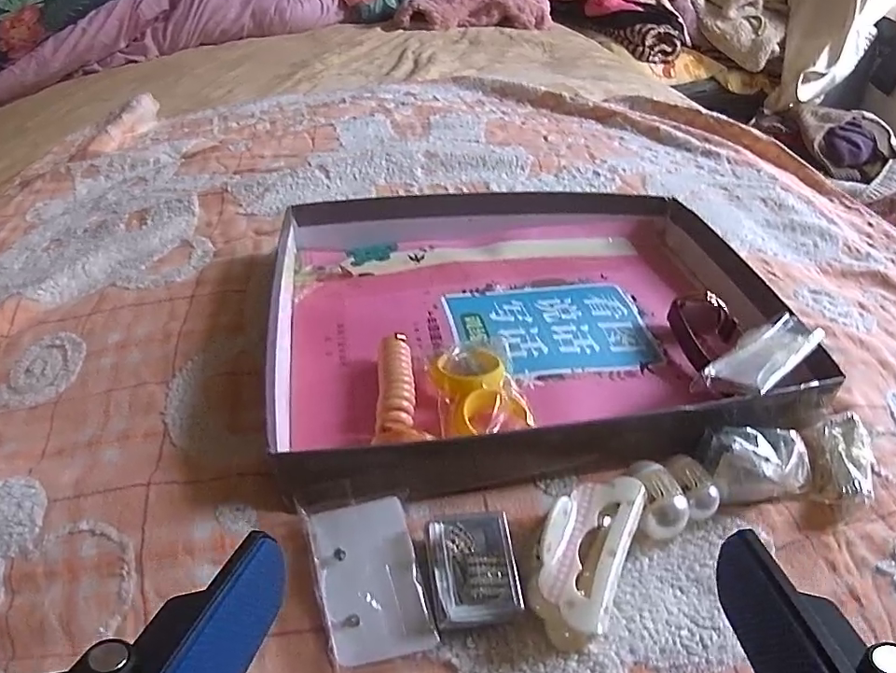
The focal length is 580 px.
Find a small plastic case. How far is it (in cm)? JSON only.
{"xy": [475, 570], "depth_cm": 21.2}
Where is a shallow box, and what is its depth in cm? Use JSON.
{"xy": [405, 469], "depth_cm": 23.2}
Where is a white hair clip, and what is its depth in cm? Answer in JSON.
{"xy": [585, 553], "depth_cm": 22.0}
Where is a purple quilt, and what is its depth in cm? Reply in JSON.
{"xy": [124, 24], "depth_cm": 97.6}
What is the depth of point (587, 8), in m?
1.467
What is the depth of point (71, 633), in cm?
17.4
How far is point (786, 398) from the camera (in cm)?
27.3
